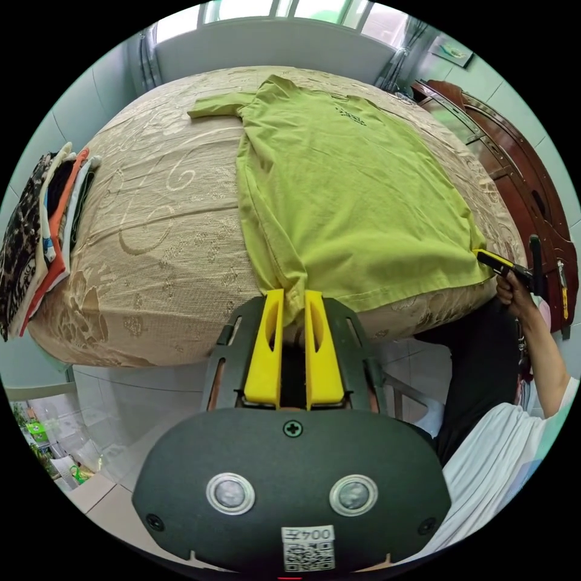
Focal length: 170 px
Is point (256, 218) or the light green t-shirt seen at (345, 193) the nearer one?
point (256, 218)
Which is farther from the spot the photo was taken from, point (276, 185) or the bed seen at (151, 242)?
point (276, 185)
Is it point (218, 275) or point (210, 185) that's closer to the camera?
point (218, 275)
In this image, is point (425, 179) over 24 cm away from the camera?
yes
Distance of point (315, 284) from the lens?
24.4 cm
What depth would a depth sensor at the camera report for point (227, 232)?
23.8 cm
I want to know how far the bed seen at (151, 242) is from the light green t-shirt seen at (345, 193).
36.6 cm
